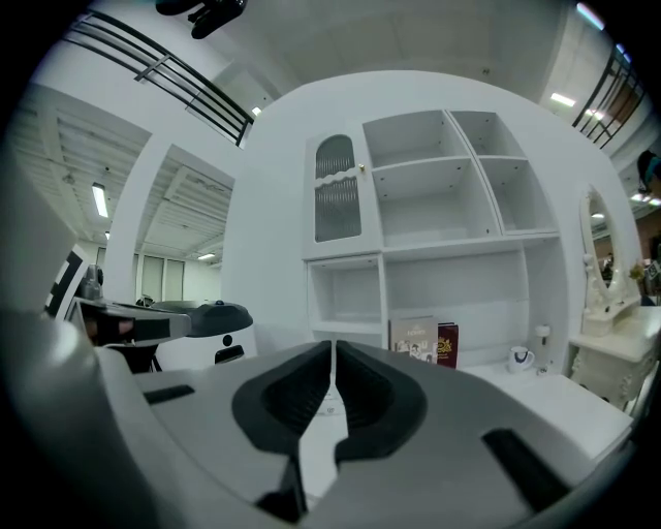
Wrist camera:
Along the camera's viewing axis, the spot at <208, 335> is 52.2cm out.
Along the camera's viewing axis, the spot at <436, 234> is 64.6cm out.
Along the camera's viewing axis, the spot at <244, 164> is 146.5cm out.
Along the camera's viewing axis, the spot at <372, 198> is 52.0cm out.
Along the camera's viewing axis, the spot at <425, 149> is 68.9cm out.
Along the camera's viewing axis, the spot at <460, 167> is 46.4cm out.
